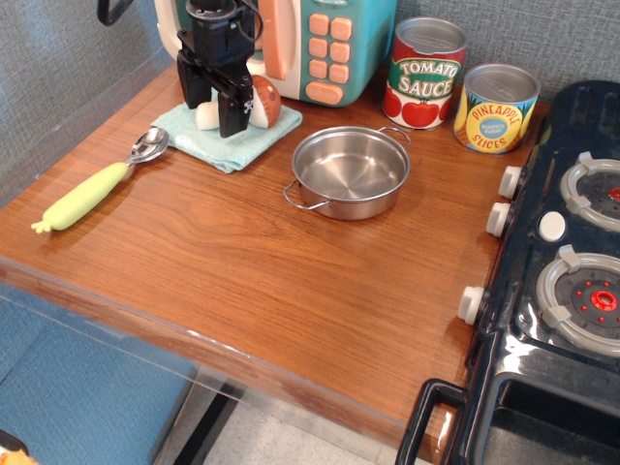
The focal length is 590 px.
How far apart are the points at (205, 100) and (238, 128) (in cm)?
5.8
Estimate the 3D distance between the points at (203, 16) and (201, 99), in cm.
11.4
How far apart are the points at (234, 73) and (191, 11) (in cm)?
5.9
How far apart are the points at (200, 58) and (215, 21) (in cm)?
4.6
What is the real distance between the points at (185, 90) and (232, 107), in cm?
7.1
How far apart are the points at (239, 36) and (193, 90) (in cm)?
8.2
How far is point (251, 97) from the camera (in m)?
0.514
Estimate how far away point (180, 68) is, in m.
0.536
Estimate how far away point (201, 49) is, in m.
0.500
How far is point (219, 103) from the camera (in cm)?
51.0
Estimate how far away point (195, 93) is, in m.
0.559
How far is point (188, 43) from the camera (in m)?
0.522
